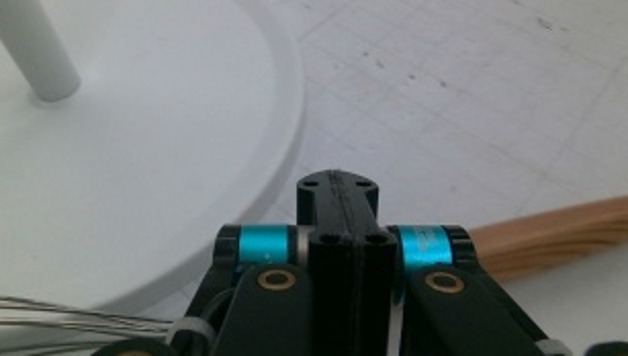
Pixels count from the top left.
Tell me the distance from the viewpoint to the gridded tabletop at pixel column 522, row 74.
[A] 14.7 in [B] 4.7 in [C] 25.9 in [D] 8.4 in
D
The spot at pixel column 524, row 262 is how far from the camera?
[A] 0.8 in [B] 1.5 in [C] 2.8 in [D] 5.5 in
D
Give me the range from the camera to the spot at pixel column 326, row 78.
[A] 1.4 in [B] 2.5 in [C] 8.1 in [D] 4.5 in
C
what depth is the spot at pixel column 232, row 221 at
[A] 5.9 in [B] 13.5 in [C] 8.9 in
A
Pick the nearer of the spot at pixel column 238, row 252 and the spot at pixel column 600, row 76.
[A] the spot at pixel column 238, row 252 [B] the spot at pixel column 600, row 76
A
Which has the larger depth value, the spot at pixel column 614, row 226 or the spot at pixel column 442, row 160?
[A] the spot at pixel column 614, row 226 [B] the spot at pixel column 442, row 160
B
